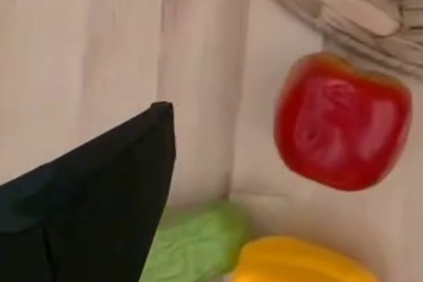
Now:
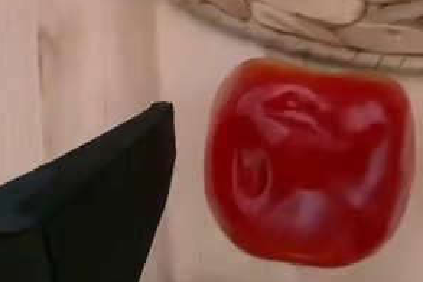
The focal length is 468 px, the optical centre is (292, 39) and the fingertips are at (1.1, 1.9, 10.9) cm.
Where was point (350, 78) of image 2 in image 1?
[378, 83]
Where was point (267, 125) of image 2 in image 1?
[322, 101]
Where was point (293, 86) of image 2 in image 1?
[342, 81]
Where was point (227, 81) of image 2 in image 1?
[298, 65]
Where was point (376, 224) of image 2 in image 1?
[374, 172]
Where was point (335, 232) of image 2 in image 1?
[348, 171]
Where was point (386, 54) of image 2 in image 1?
[406, 62]
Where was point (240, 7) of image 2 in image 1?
[313, 7]
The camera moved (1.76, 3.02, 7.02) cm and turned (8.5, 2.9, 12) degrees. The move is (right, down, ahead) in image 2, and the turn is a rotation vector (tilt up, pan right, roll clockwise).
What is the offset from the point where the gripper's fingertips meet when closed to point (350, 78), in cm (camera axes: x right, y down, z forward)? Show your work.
Match in image 1: (378, 83)
Lens distortion: small
Corrected for the turn = (378, 83) rotated by (-8.5, -2.9, -12) degrees = (370, 136)
Shift in y = 136 - 78 = 58 px
Pixels from centre = 136 - 39 = 97 px
Depth = (focal length * move down - pixels from centre * move ahead) / shift = (468 * 3.02 - 97 * 7.02) / 58 = (1413.36 - 680.94) / 58 = 732.42 / 58 = 12.6 cm
Right of the camera = (x - centre x) * depth / focal length = (350 - 292) * 12.6 / 468 = 1.6 cm
Down from the camera = (y - centre y) * depth / focal length = (78 - 39) * 12.6 / 468 = 1.1 cm
From the fingertips = (right, down, depth) - fingertips = (1.6, 1.1, 12.6) - (1.1, 1.9, 10.9) = (0.5, -0.8, 1.7) cm
If I closed now, would that point be between the fingertips? no
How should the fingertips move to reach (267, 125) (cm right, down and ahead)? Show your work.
Match in image 1: (322, 101)
Lens distortion: small
Corrected for the turn = (322, 101) rotated by (-8.5, -2.9, -12) degrees = (319, 167)
Shift in x = 319 - 267 = 52 px
Pixels from centre = 319 - 292 = 27 px
Depth = (focal length * move right - pixels from centre * move ahead) / shift = (468 * 1.76 - 27 * 7.02) / 52 = (823.68 - 189.54) / 52 = 634.14 / 52 = 12.2 cm
Right of the camera = (x - centre x) * depth / focal length = (267 - 292) * 12.2 / 468 = -0.7 cm
Down from the camera = (y - centre y) * depth / focal length = (125 - 39) * 12.2 / 468 = 2.2 cm
From the fingertips = (right, down, depth) - fingertips = (-0.7, 2.2, 12.2) - (1.1, 1.9, 10.9) = (-1.8, 0.3, 1.3) cm
If I closed now, would that point be between the fingertips? maybe
